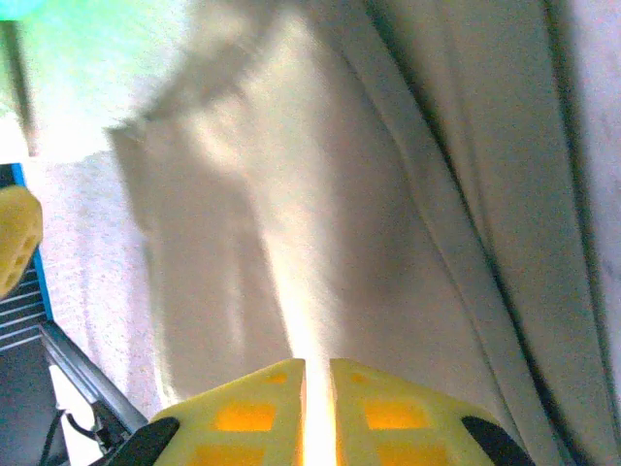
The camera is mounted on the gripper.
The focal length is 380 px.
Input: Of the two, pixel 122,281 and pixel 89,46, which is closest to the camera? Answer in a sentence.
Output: Pixel 89,46 is nearer.
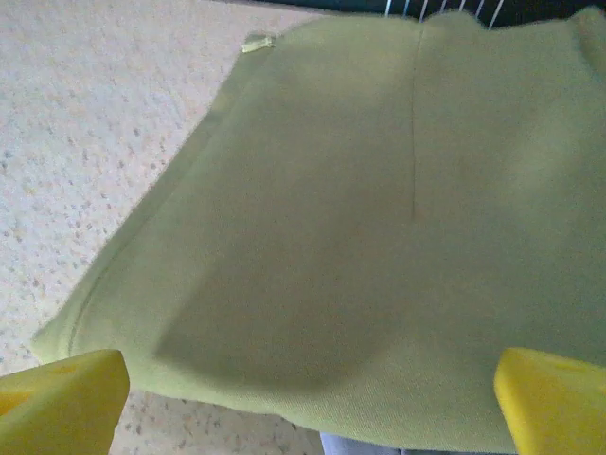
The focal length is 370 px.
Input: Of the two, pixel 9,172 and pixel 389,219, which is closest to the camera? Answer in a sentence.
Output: Pixel 389,219 is nearer.
